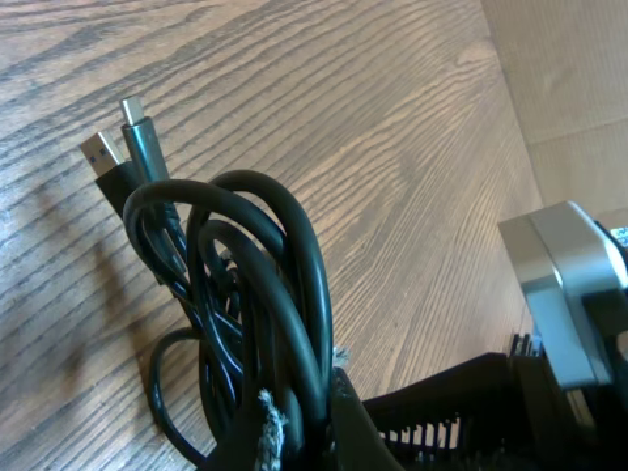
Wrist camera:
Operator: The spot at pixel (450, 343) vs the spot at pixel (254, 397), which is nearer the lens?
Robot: The spot at pixel (254, 397)
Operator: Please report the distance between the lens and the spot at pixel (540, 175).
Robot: About 856 millimeters
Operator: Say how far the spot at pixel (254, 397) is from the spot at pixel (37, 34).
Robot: About 183 millimeters
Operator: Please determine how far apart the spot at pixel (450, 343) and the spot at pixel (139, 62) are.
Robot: About 374 millimeters
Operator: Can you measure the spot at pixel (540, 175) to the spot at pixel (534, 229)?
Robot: About 841 millimeters
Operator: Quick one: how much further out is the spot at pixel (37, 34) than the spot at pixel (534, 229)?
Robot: About 52 millimeters
